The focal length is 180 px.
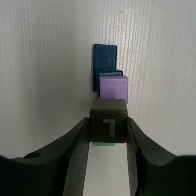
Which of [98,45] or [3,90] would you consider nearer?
[98,45]

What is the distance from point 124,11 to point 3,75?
0.573 feet

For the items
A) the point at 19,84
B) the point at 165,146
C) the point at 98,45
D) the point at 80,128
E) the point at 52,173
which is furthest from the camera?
the point at 165,146

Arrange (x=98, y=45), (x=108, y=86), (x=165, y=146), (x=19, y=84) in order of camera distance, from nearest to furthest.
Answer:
(x=108, y=86) < (x=98, y=45) < (x=19, y=84) < (x=165, y=146)

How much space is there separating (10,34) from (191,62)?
0.793 feet

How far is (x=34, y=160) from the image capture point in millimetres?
66

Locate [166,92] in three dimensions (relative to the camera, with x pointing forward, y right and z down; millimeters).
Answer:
(256, 99, -7)

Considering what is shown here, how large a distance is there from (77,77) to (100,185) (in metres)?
0.17

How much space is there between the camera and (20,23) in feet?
0.77

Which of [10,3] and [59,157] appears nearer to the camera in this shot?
[59,157]

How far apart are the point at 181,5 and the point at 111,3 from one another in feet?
0.31

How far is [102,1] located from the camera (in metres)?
0.23

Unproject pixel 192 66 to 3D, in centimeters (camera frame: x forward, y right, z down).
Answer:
(24.8, 13.5, -4.5)

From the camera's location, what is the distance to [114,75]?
0.674 ft

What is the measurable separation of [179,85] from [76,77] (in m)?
0.15

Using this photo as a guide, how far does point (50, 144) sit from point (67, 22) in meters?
0.18

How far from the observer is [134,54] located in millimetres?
244

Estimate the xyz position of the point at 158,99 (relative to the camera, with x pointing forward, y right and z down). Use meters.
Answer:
(0.258, 0.089, 0.003)

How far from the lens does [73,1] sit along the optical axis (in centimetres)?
22.9

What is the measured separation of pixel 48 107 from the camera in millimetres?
257

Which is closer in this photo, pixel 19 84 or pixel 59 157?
pixel 59 157

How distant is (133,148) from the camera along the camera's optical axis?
9.5 centimetres

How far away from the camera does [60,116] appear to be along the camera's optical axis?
26.0cm
